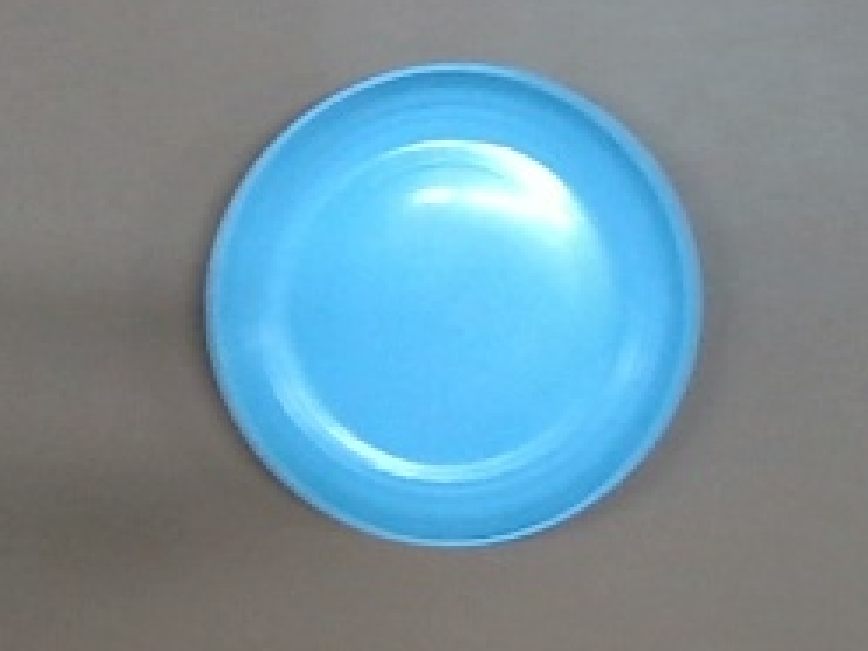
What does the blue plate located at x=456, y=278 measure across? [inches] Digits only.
7.8

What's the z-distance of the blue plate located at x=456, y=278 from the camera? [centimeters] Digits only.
56.6

